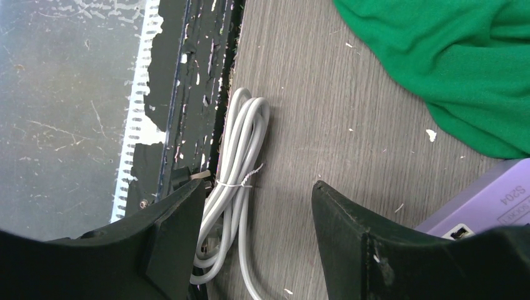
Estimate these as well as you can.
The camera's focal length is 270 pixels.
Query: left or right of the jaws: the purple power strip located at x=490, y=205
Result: right
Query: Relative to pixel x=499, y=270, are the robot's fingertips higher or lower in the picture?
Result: higher
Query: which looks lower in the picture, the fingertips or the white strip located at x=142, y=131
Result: the fingertips
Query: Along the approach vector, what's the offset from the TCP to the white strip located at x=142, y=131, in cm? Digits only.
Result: 14.6
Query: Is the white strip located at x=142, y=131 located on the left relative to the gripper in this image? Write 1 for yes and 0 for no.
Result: 1
